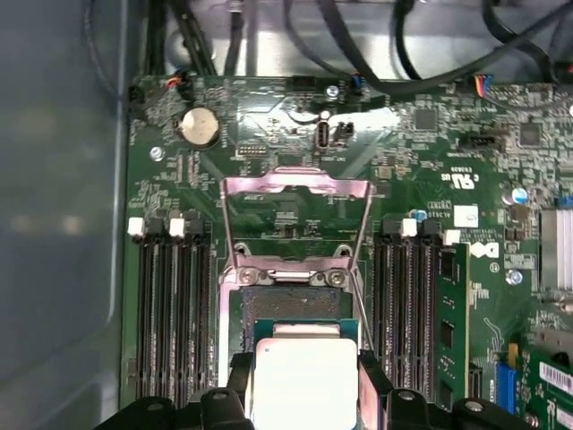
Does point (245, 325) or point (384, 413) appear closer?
point (384, 413)

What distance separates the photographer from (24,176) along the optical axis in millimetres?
120

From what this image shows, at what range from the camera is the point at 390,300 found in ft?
0.615

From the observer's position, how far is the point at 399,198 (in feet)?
0.631

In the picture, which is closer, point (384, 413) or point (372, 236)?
point (384, 413)

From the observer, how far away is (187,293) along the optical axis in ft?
0.617

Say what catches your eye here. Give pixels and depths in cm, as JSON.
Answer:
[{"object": "cpu", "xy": [304, 377], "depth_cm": 14.4}, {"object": "open socket", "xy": [292, 299], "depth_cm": 18.8}, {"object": "motherboard", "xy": [295, 116], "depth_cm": 19.4}]

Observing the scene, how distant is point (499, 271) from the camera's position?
191mm

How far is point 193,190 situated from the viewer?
19.2cm

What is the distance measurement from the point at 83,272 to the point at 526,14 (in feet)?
0.918

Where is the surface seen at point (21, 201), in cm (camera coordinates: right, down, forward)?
(-8.9, -0.6, 11.8)

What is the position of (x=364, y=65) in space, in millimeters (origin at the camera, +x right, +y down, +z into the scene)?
(37, -70, 162)

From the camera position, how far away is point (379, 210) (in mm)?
192

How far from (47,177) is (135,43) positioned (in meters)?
0.110

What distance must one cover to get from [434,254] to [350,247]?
0.044 meters

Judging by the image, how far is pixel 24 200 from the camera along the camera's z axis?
120 millimetres

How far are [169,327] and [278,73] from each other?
0.511 feet

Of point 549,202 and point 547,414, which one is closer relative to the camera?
point 547,414
